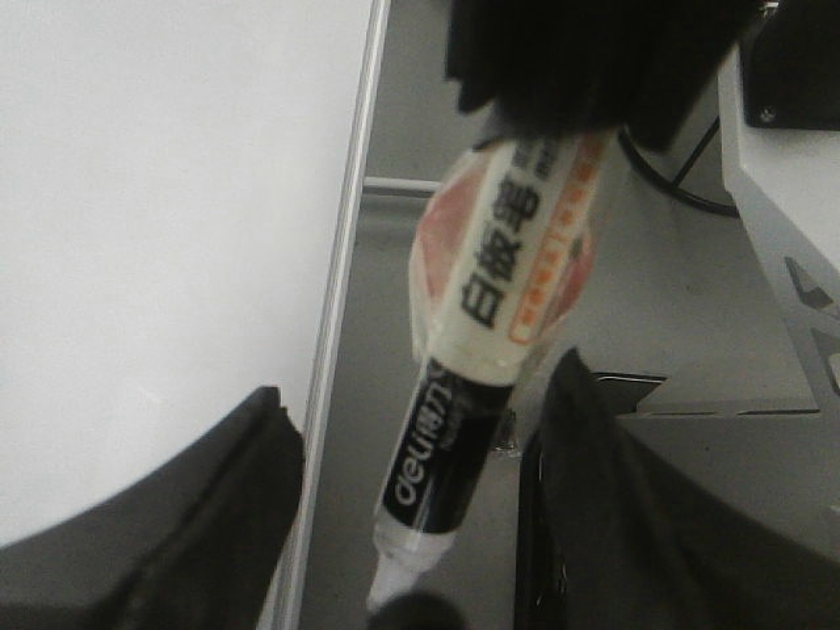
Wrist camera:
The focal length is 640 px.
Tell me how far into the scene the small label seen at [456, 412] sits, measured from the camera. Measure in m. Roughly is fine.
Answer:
About 0.10 metres.
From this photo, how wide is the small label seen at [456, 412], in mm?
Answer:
About 14 millimetres.
